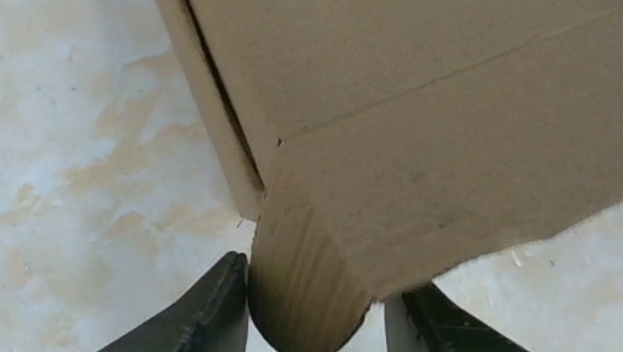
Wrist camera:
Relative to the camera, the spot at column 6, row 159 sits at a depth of 8 in.
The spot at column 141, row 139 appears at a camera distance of 9 in.
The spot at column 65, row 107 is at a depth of 9 in.
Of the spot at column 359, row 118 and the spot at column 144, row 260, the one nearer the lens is the spot at column 359, row 118.
